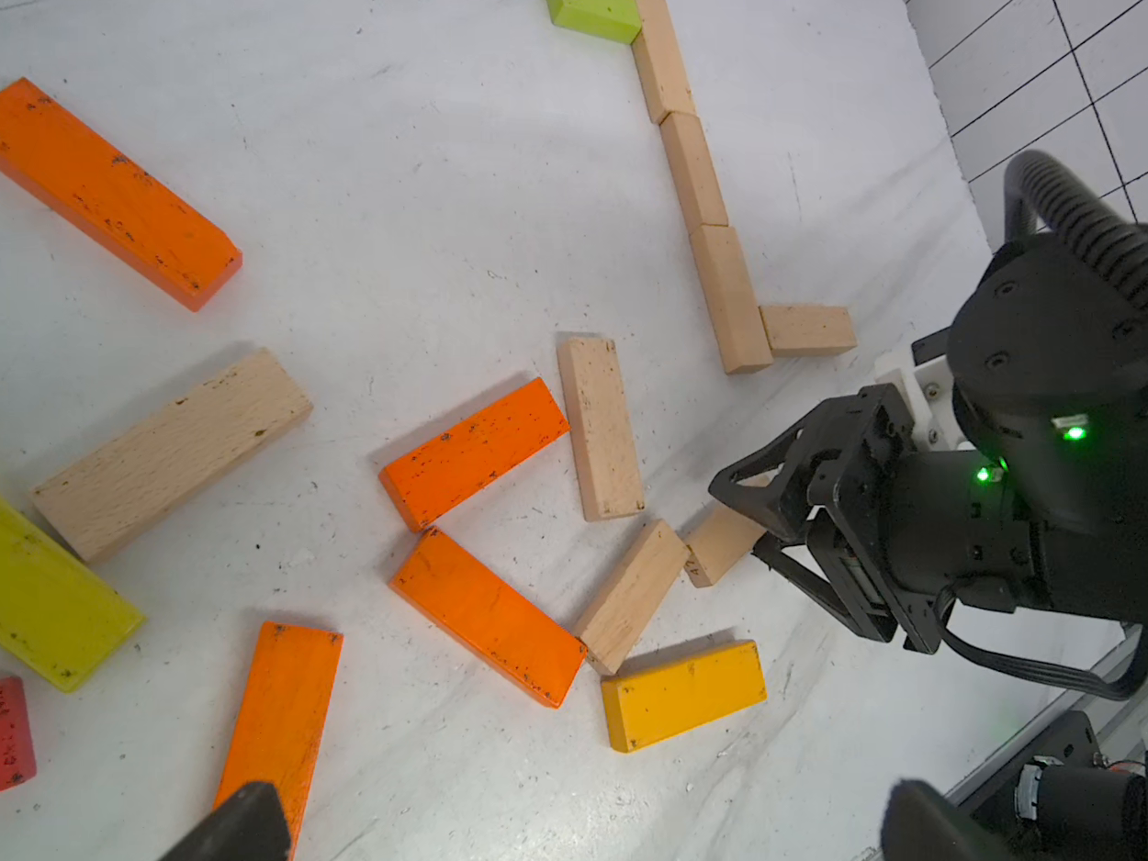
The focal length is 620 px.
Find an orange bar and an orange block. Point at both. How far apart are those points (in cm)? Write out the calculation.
Orange bar: pixel (456, 465), depth ≈ 27.2 cm
Orange block: pixel (28, 137), depth ≈ 22.1 cm
Difference across the image ≈ 18.3 cm
Depth difference = 27.2 − 22.1 = 5.1 cm
Straight-line distance = √(difference across the image² + depth difference²) = √(18.3² + 5.1²) = 19.0 cm
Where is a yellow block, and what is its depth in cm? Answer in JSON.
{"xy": [670, 698], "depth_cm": 29.7}
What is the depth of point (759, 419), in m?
0.394
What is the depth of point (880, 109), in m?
0.559
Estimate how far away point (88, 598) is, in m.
0.200
